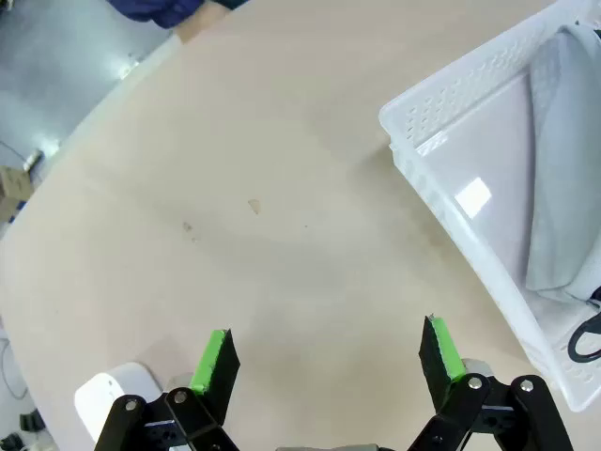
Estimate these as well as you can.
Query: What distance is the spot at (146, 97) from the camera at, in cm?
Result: Roughly 28.4 cm.
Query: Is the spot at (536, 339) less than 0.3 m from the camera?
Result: Yep.
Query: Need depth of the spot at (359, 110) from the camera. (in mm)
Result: Roughly 249 mm.
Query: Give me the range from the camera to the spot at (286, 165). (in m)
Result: Roughly 0.254 m.
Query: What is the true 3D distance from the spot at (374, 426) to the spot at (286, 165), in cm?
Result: Roughly 20.9 cm.
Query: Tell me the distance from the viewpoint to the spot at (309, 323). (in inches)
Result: Roughly 9.5 in.
